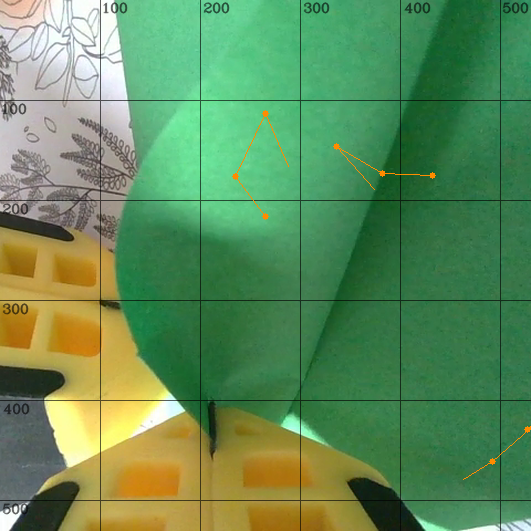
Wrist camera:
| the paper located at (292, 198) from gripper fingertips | 2 inches |
